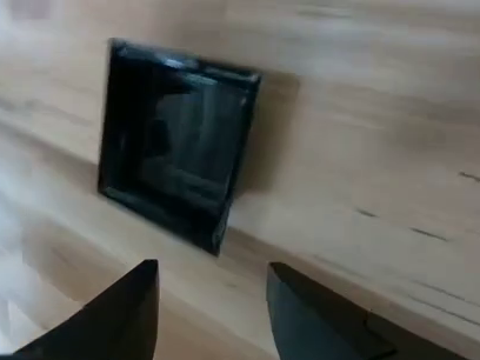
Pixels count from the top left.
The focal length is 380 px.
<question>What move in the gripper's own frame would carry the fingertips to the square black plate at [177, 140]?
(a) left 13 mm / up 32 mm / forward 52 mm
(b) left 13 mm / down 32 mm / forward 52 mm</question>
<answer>a</answer>
